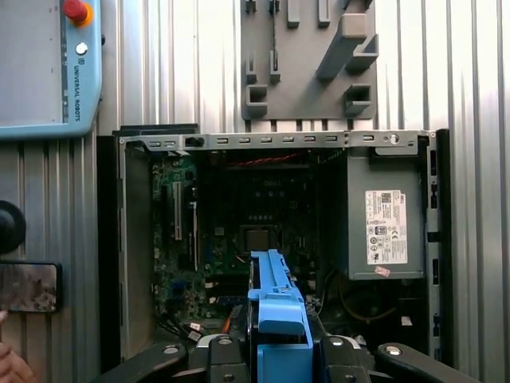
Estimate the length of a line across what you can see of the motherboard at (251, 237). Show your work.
Physical span ≈ 24.4 cm
Opposite edges: (154, 238), (316, 237)
Span in the image = √((316 - 154)² + (238 - 237)²) = 162 px
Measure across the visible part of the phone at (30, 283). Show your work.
Physical span ≈ 7.5 cm
Opposite edges: (30, 262), (30, 312)
Span in the image = 312 - 262 = 50 px
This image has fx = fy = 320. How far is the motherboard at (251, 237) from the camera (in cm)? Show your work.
Depth = focal length × physical span / span in the image = 320 × 24.4 / 162 = 48.2 cm
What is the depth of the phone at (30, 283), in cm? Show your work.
Depth = focal length × physical span / span in the image = 320 × 7.5 / 50 = 48.0 cm
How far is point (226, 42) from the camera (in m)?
0.490
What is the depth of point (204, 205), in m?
0.472
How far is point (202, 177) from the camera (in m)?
0.474
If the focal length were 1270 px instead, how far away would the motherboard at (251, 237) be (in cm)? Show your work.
Depth = focal length × physical span / span in the image = 1270 × 24.4 / 162 = 191.3 cm
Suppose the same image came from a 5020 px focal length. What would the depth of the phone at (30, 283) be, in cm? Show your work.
Depth = focal length × physical span / span in the image = 5020 × 7.5 / 50 = 753.0 cm
